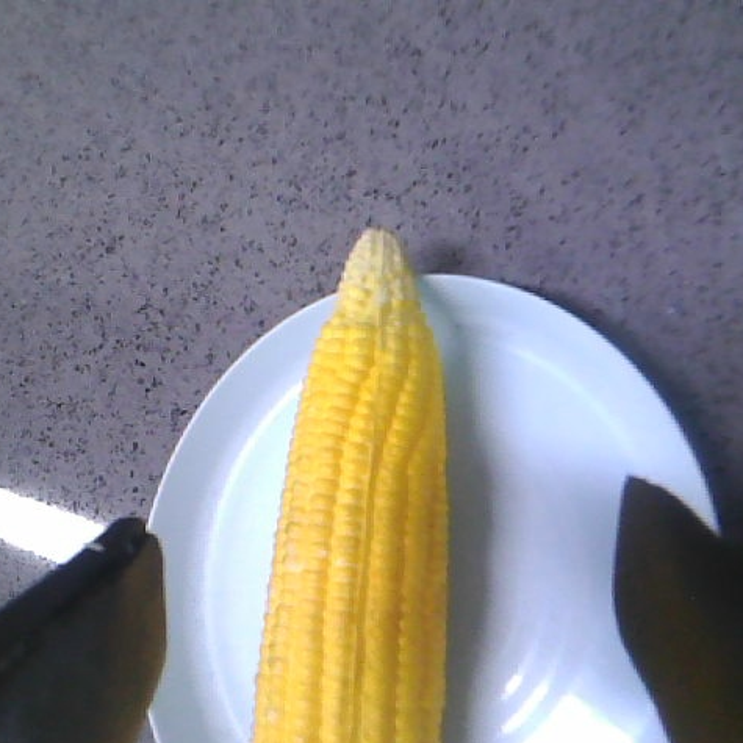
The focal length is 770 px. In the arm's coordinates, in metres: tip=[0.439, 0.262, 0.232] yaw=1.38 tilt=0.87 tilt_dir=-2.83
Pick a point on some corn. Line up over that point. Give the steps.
Corn: pixel (354, 640)
Where the gripper would land: (601, 605)
Offset right in the image: about -0.050 m
Offset up in the image: about -0.008 m
Image right, in the arm's axes = (cos(yaw), sin(yaw)) = (cos(1.38), sin(1.38)) = (0.190, 0.982)
Image up, in the arm's axes = (-sin(yaw), cos(yaw)) = (-0.982, 0.190)
Move = offset right * image right + offset up * image up = -0.050 * (0.190, 0.982) + (-0.008) * (-0.982, 0.190) = (-0.002, -0.051) m
New position = tip + move = (0.439, 0.262) + (-0.002, -0.051) = (0.437, 0.211) m
Distance to move = sqrt((-0.002)^2 + (-0.051)^2) = 0.051 m
Already lined up (within 0.02 m)? 0.051 >= 0.02, so no
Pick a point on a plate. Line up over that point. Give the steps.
Plate: pixel (556, 418)
Where the gripper would land: (601, 605)
Offset right in the image: about -0.005 m
Offset up in the image: about 0.051 m
Image right, in the arm's axes = (cos(yaw), sin(yaw)) = (cos(1.38), sin(1.38)) = (0.190, 0.982)
Image up, in the arm's axes = (-sin(yaw), cos(yaw)) = (-0.982, 0.190)
Move = offset right * image right + offset up * image up = -0.005 * (0.190, 0.982) + 0.051 * (-0.982, 0.190) = (-0.051, 0.005) m
New position = tip + move = (0.439, 0.262) + (-0.051, 0.005) = (0.388, 0.267) m
Distance to move = sqrt((-0.051)^2 + 0.005^2) = 0.051 m
Already lined up (within 0.02 m)? 0.051 >= 0.02, so no
